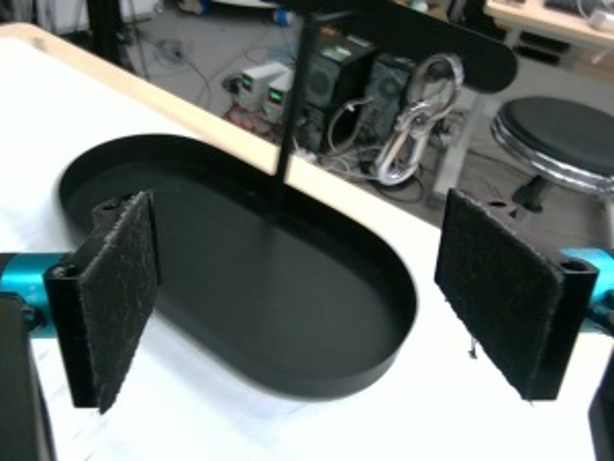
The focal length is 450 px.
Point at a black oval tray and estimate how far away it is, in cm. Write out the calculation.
Position in the image: (288, 290)
Opposite edges: (74, 163), (394, 355)
Span in pixels = √((394 - 74)² + (355 - 163)²) = 373 px
True span ≈ 29.4 cm
Depth = focal length × true span / span in pixels = 450 × 29.4 / 373 = 35.5 cm
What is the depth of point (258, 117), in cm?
182.2
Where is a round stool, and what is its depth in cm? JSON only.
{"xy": [586, 154], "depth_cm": 83.4}
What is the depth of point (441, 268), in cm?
12.0
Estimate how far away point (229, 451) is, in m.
0.244
